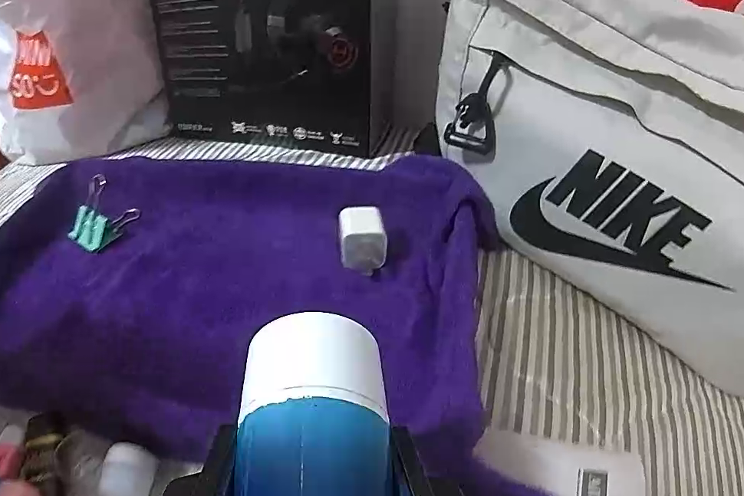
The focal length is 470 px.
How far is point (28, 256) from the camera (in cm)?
31.4
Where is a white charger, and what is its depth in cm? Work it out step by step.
Position in the image: (362, 228)
Edge pixels: (361, 206), (365, 274)
Apparent size = sqrt((365 - 361)^2 + (274 - 206)^2) = 68 px
True size: about 4.2 cm
Depth = focal length * true size / apparent size = 470 * 4.2 / 68 = 29.0 cm
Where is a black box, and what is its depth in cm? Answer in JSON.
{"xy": [272, 0], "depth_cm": 31.9}
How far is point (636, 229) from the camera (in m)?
0.212
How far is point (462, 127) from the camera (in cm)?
27.4
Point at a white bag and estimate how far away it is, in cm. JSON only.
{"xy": [67, 51], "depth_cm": 32.7}
